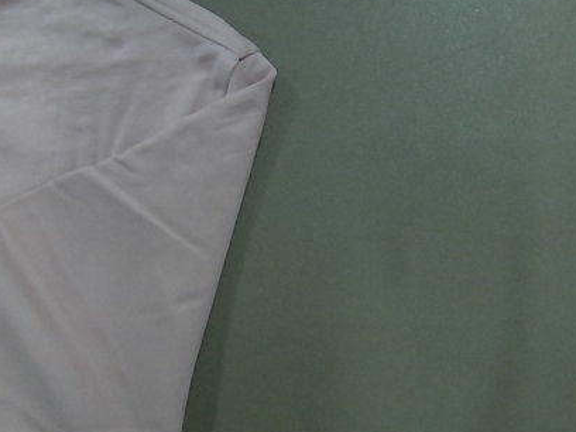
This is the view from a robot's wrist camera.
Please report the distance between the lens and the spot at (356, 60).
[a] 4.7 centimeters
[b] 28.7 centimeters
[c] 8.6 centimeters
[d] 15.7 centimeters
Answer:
[b]
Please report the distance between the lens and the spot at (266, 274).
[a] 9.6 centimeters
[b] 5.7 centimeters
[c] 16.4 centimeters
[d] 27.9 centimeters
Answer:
[d]
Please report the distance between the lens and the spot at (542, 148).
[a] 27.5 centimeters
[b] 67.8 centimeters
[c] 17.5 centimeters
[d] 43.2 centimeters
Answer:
[a]
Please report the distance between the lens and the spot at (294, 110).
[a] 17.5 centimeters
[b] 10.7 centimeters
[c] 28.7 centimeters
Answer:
[c]
